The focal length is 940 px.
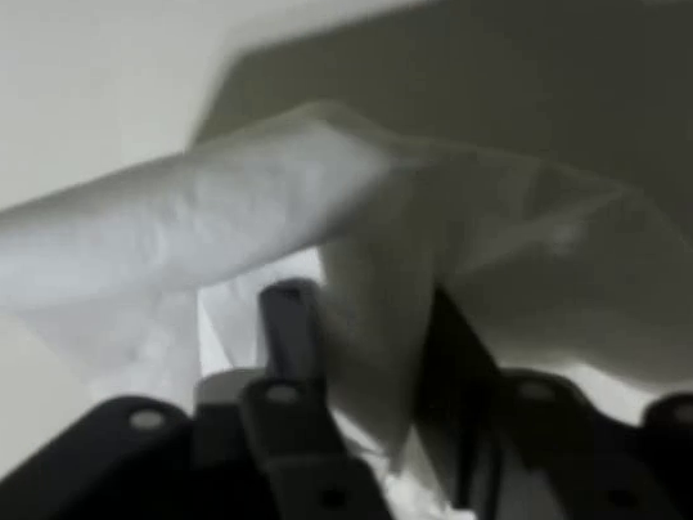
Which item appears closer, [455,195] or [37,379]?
[455,195]

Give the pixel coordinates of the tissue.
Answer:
(156,227)

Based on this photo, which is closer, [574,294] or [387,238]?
[387,238]

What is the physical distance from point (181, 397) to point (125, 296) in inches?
1.13

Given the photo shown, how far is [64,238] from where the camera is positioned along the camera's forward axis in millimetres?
164

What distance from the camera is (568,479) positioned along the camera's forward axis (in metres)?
0.11

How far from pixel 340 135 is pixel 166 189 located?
31 mm

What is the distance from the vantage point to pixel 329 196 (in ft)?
0.51

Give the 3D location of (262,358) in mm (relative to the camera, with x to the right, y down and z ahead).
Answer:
(-14, 16, 153)

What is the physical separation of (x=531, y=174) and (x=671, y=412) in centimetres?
5.7

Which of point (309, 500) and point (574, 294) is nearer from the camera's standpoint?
point (309, 500)

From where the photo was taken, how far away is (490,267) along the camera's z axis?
0.17 m

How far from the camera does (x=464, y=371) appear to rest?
5.61 inches

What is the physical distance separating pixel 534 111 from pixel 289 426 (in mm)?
86

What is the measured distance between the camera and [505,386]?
13.4cm

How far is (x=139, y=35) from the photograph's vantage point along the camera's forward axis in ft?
0.55

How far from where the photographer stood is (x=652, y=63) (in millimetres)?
174

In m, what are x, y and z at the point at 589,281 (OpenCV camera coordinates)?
(0.042, 0.004, 0.179)
